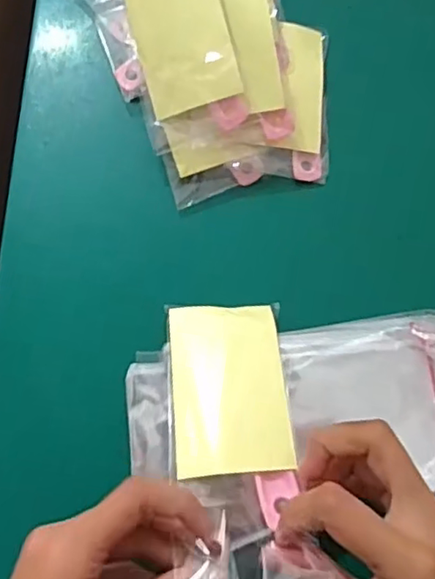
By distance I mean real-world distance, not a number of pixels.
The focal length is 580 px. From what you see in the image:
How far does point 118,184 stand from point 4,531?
0.660 ft

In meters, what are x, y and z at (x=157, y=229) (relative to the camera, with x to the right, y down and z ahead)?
(-0.038, -0.040, 0.369)

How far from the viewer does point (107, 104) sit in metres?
0.37

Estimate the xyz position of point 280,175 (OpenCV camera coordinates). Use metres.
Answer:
(0.041, -0.076, 0.374)

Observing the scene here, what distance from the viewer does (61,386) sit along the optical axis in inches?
13.94

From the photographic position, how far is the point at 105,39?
0.38m

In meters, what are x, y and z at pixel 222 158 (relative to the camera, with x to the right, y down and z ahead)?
(0.003, -0.083, 0.358)

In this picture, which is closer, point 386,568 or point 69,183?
point 386,568

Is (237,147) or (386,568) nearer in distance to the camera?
(386,568)

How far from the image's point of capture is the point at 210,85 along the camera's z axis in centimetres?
34.0

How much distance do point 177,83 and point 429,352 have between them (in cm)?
21.6

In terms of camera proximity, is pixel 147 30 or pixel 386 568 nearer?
pixel 386 568

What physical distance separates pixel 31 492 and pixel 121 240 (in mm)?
148

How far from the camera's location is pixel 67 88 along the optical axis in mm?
376

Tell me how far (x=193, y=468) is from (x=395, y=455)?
9.6 cm

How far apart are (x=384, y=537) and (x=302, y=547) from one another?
50 mm

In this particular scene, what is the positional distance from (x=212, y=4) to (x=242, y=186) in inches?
4.58

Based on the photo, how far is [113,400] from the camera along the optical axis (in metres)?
0.36

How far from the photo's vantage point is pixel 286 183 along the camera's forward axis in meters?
0.38

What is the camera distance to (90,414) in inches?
13.91

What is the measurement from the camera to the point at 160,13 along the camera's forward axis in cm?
33.7
